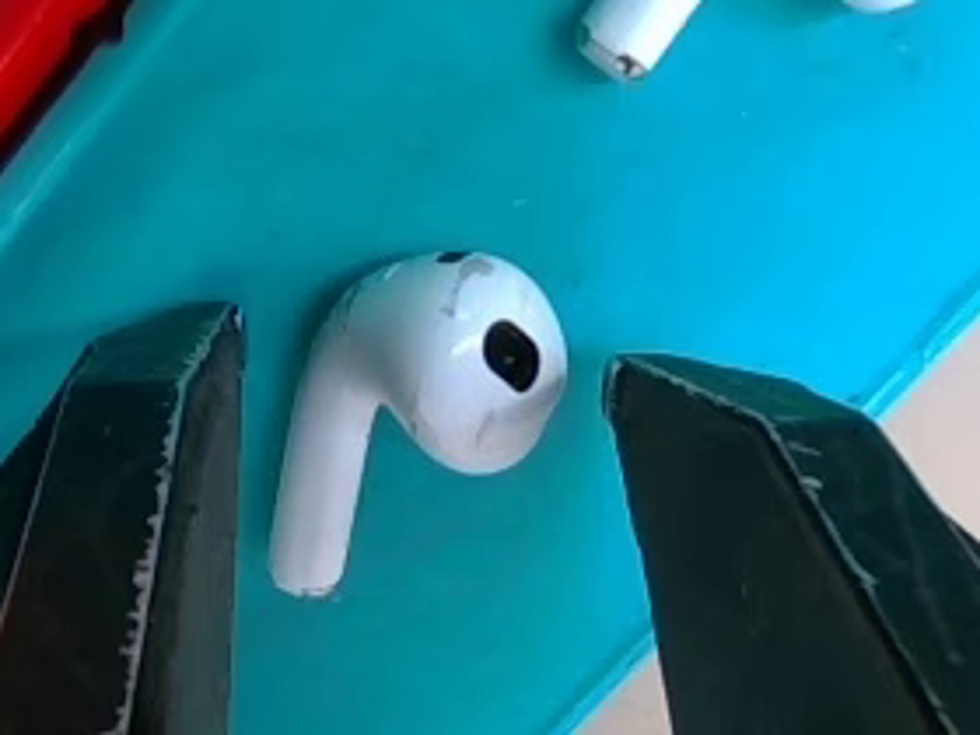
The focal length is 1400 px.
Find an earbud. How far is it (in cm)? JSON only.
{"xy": [418, 383], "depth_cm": 9.5}
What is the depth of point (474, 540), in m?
0.112
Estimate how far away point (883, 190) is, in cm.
10.9
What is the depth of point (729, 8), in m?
0.102
